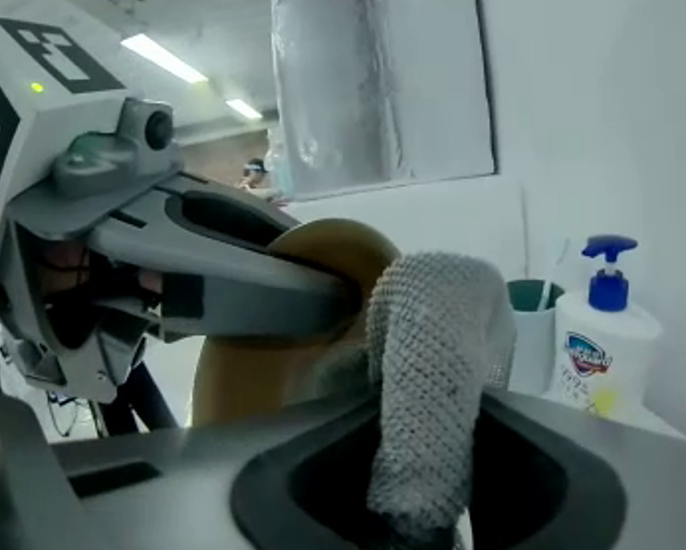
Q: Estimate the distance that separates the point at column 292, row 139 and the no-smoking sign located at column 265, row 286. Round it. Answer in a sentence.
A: There isn't a no-smoking sign in this view.
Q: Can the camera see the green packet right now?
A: no
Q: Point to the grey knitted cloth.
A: column 433, row 384
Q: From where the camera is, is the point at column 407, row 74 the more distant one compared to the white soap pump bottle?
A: yes
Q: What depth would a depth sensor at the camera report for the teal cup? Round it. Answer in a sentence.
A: The range from the camera to the teal cup is 29cm.
